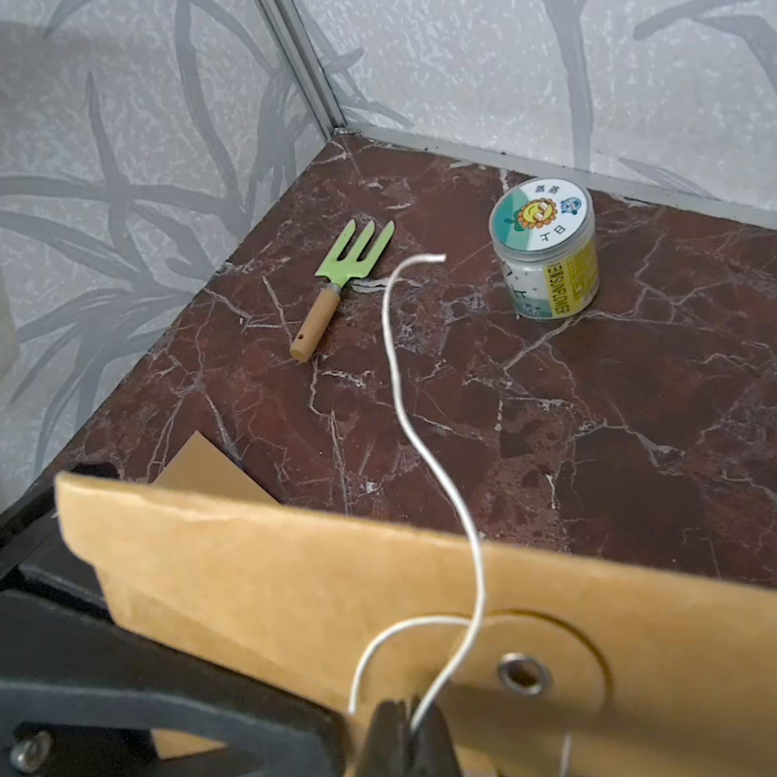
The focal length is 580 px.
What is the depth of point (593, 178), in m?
0.62
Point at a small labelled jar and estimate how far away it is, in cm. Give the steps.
Pixel: (544, 214)
Edges: (497, 254), (594, 243)
Span in the image = sqrt((594 - 497)^2 + (254 - 243)^2) = 98 px
Physical span ≈ 7.8 cm
Depth = focal length * physical span / span in the image = 580 * 7.8 / 98 = 46.2 cm
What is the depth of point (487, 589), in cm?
8.9
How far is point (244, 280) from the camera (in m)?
0.71
